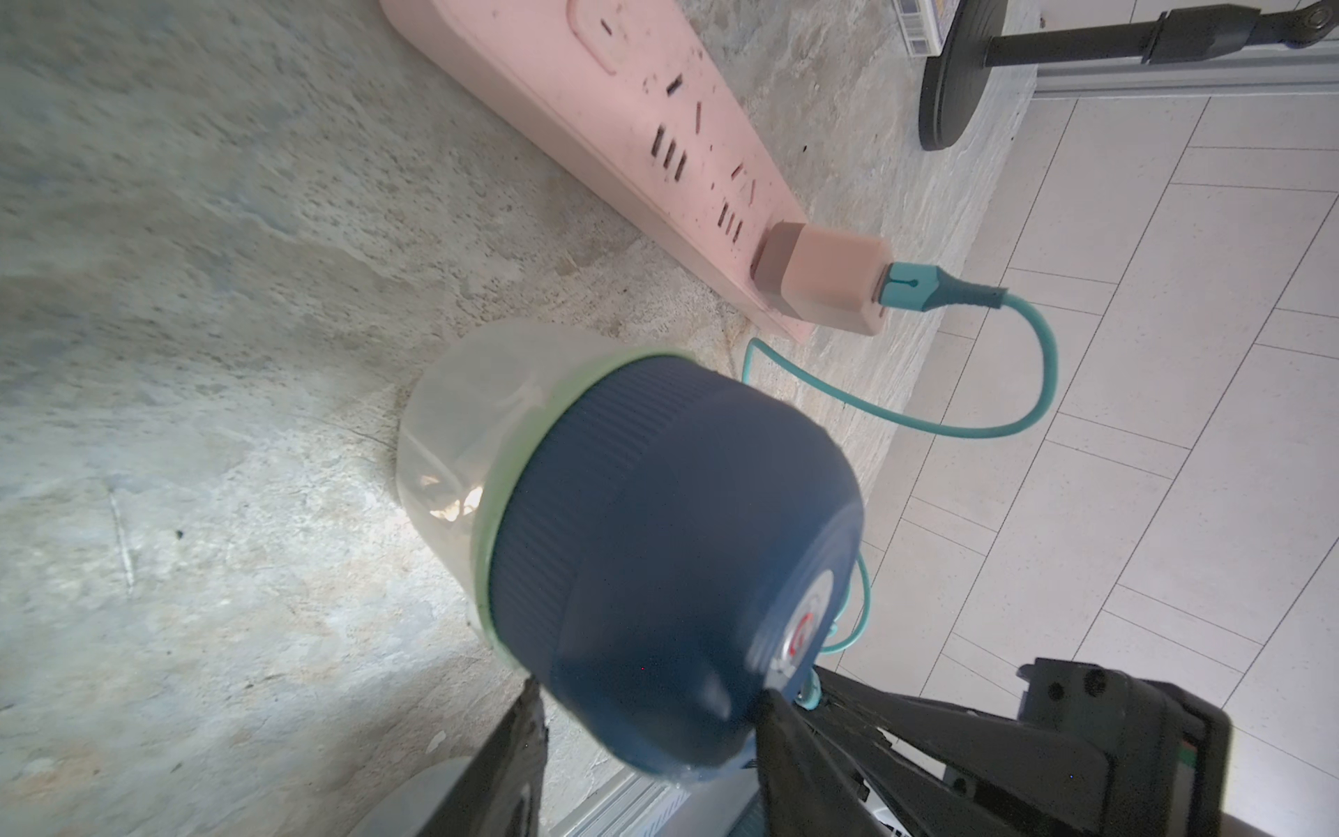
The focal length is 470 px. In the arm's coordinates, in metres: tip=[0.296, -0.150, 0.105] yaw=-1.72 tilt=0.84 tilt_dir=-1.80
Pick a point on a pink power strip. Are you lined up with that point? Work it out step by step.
Pink power strip: at (651, 122)
Where the gripper would land if it went straight down: (649, 704)
Error right in the image ≈ 0.071 m
Error up in the image ≈ 0.098 m
Image right, in the arm's axes = (cos(yaw), sin(yaw)) = (cos(-1.72), sin(-1.72)) = (-0.149, -0.989)
Image up, in the arm's axes = (-sin(yaw), cos(yaw)) = (0.989, -0.149)
Move = error right · image right + error up · image up = 0.071 · (-0.149, -0.989) + 0.098 · (0.989, -0.149) = (0.086, -0.085) m
Target = tip + move = (0.296, -0.150) + (0.086, -0.085) = (0.382, -0.235) m
Length of the move = √(0.086² + (-0.085)²) = 0.121 m
Lined up (within 0.02 m)? 0.121 ≥ 0.02, so no
